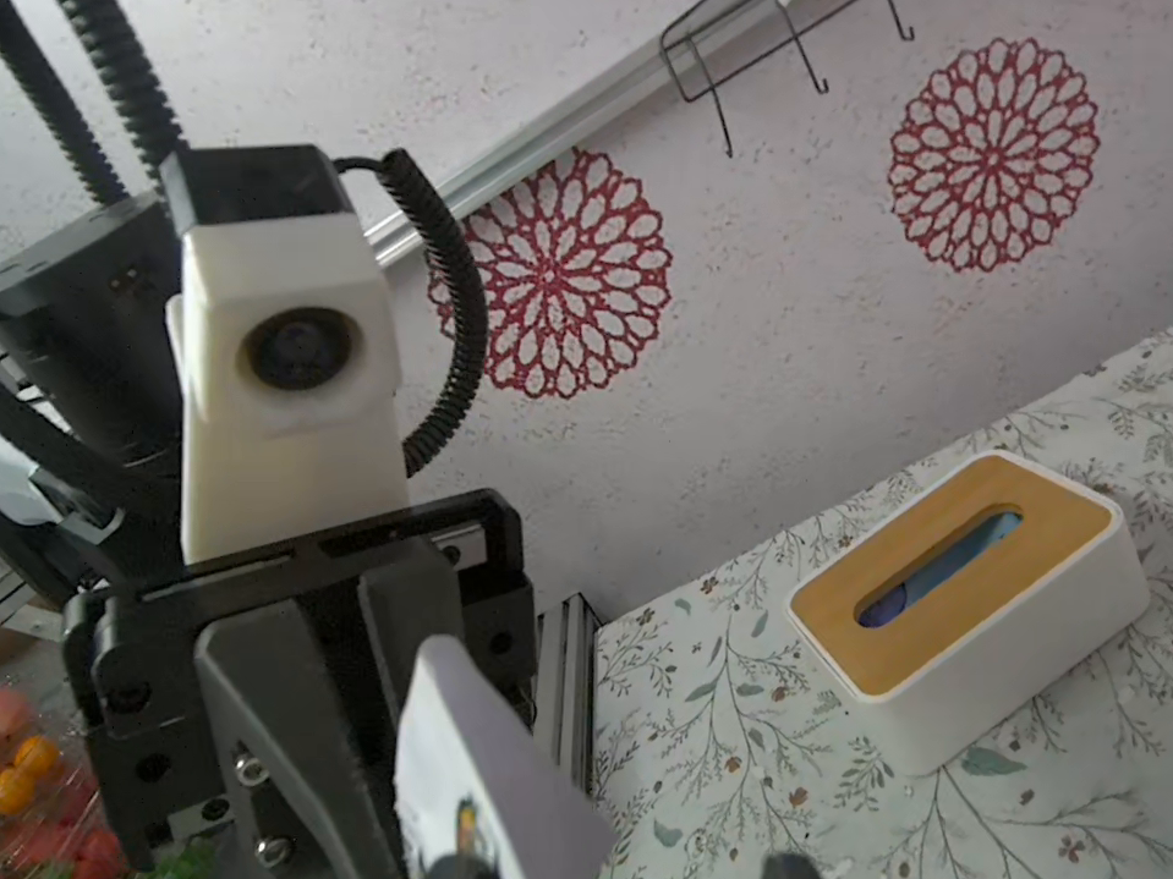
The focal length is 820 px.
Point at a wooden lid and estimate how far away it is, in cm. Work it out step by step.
Position in the image: (993, 485)
Edge pixels: (828, 653), (1055, 482)
Apparent span = sqrt((1055 - 828)**2 + (653 - 482)**2) = 284 px
Physical span ~ 16.9 cm
Depth = focal length * physical span / apparent span = 820 * 16.9 / 284 = 48.8 cm
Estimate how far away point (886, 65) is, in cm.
64.4
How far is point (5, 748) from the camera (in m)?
0.709
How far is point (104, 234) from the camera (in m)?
0.188
